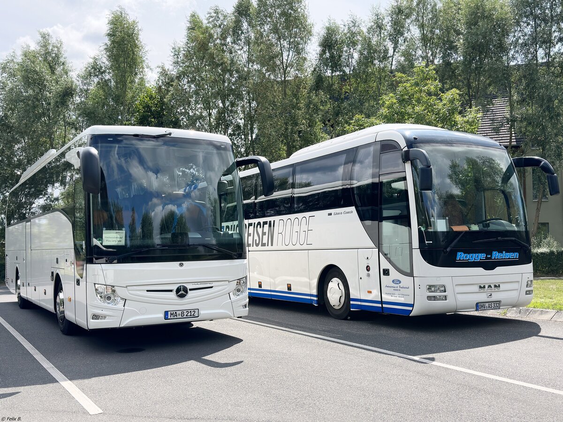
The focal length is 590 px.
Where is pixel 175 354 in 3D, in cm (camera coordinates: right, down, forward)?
(-157, 213, 872)

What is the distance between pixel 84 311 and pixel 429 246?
18.6 feet

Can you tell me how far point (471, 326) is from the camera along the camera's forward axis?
36.3ft

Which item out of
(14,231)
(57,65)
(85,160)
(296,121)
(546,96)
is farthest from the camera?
(57,65)

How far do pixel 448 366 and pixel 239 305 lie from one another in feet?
11.6

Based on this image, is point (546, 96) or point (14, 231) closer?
point (14, 231)

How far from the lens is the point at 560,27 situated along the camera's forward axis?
107 ft

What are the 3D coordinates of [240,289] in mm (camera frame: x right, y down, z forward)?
(-673, 1280, 9641)

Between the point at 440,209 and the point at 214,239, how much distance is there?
3.89 metres

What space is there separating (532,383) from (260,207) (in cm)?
1015

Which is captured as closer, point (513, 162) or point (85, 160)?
point (85, 160)

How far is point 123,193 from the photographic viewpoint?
8.80 metres

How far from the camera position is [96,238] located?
866cm

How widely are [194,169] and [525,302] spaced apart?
652 cm

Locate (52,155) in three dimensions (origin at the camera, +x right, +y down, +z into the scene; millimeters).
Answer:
(-4932, -1189, 12688)

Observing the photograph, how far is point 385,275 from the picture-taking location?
10742 millimetres

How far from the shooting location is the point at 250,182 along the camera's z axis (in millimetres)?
16641

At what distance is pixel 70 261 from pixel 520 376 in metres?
7.03

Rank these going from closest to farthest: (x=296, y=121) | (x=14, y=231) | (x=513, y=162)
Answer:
(x=513, y=162), (x=14, y=231), (x=296, y=121)

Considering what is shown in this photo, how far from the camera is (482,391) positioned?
6.11 m

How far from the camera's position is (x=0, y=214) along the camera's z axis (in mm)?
45812

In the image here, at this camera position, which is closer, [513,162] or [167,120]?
[513,162]

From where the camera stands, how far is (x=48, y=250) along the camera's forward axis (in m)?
12.1
